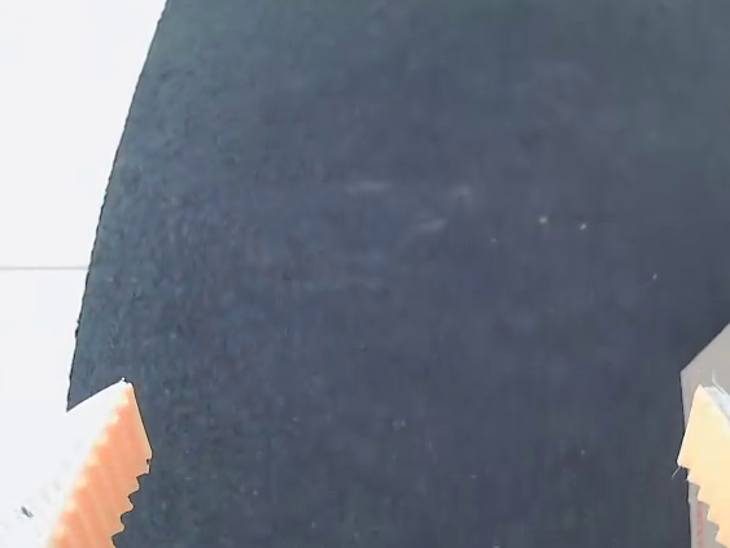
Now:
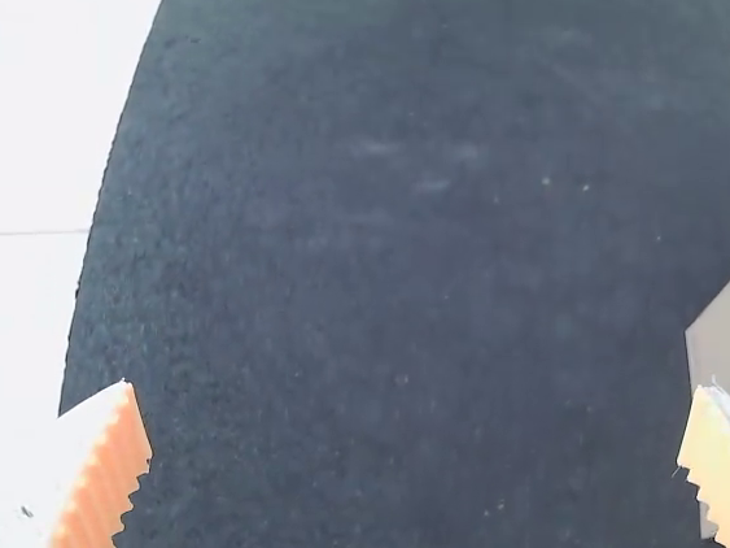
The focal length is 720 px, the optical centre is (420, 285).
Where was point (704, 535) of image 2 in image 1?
out of view
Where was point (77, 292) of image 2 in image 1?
[77, 331]
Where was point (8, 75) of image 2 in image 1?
[4, 104]
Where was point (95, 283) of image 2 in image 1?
[95, 323]
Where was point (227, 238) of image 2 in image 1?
[225, 279]
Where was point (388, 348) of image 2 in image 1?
[385, 391]
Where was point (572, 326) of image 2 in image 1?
[567, 368]
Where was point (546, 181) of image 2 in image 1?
[543, 220]
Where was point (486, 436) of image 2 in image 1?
[482, 478]
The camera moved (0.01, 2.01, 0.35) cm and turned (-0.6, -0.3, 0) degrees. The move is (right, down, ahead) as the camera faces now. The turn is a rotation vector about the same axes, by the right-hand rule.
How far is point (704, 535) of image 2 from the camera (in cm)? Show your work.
In image 1: out of view, so can't triangulate
Depth ≈ 34.9 cm
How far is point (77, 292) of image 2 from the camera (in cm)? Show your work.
In image 1: (77, 331)
Lens distortion: too large to triangulate
Depth ≈ 39.4 cm
